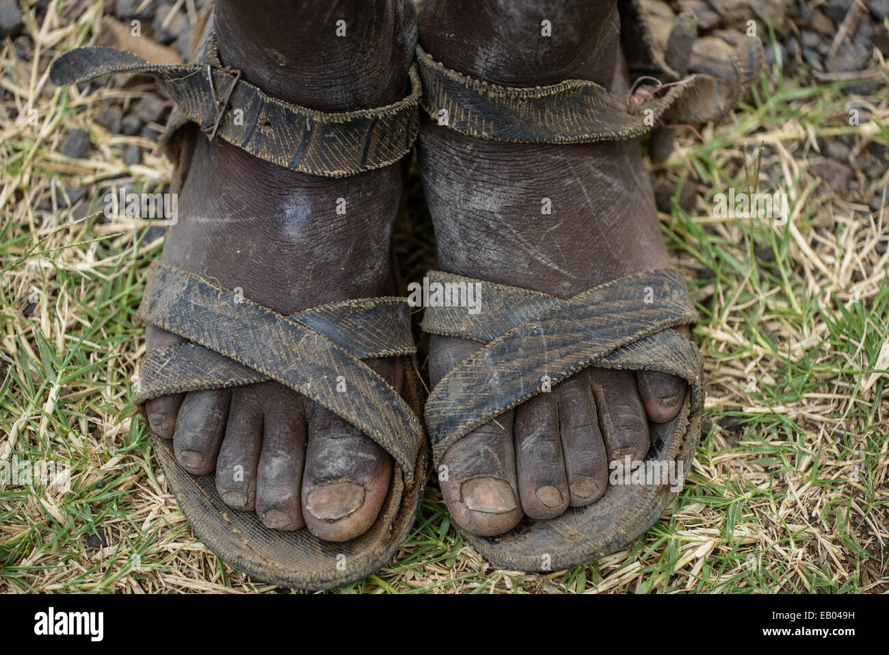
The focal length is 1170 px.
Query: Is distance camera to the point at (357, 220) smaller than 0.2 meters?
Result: no
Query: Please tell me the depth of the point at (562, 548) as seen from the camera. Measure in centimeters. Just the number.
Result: 43.6
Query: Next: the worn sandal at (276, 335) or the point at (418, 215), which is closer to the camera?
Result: worn sandal at (276, 335)
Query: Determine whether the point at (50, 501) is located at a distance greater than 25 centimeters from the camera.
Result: yes
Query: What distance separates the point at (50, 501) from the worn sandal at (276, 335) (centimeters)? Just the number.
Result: 11.5
